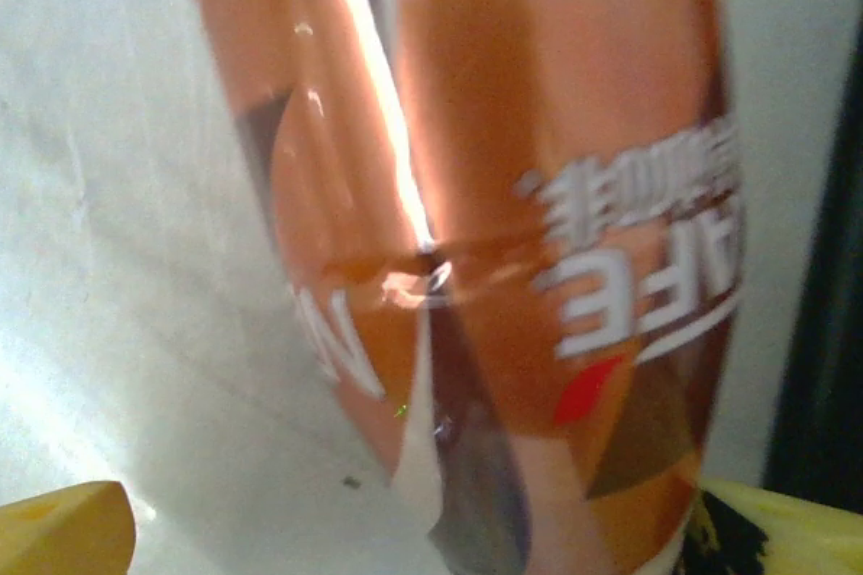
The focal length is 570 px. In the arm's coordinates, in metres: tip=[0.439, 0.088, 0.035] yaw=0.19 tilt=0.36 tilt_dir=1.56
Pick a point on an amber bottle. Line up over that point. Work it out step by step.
Amber bottle: pixel (516, 236)
Going straight down, the gripper lands at: (393, 463)
Error right in the picture ≈ 0.008 m
Error up in the picture ≈ 0.045 m
Picture right, in the arm's axes = (cos(yaw), sin(yaw)) = (cos(0.19), sin(0.19)) = (0.982, 0.189)
Picture up, in the arm's axes = (-sin(yaw), cos(yaw)) = (-0.189, 0.982)
Move = error right × picture right + error up × picture up = 0.008 × (0.982, 0.189) + 0.045 × (-0.189, 0.982) = (-0.001, 0.046) m
Target = tip + move = (0.439, 0.088) + (-0.001, 0.046) = (0.438, 0.134) m
Length of the move = √((-0.001)² + 0.046²) = 0.046 m
Lined up before the move (within 0.02 m)? 0.046 ≥ 0.02, so no
